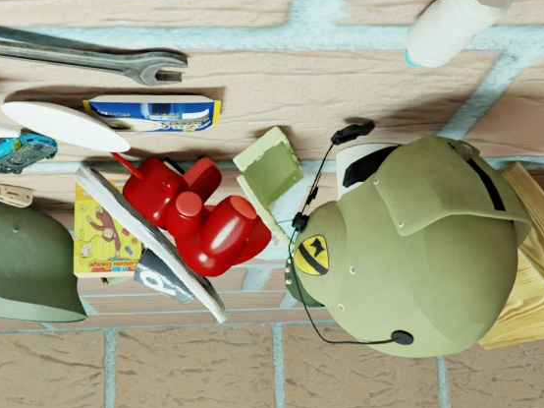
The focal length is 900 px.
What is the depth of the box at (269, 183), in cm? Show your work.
Edges: (236, 155), (287, 244)
Real size ≈ 12.5 cm
Apparent size = sqrt((287 - 236)^2 + (244 - 155)^2) = 103 px
Distance = focal length * real size / apparent size = 900 * 12.5 / 103 = 109.2 cm
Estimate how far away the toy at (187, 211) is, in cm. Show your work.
Edges: (113, 153), (224, 272)
Real size ≈ 20.3 cm
Apparent size = sqrt((224 - 113)^2 + (272 - 153)^2) = 163 px
Distance = focal length * real size / apparent size = 900 * 20.3 / 163 = 112.1 cm
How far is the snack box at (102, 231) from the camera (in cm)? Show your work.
Edges: (79, 184), (79, 277)
Real size ≈ 12.6 cm
Apparent size = 277 - 184 = 93 px
Distance = focal length * real size / apparent size = 900 * 12.6 / 93 = 121.9 cm
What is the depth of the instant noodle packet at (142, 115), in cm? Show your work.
Edges: (85, 111), (219, 111)
Real size ≈ 13.8 cm
Apparent size = 219 - 85 = 134 px
Distance = focal length * real size / apparent size = 900 * 13.8 / 134 = 92.7 cm
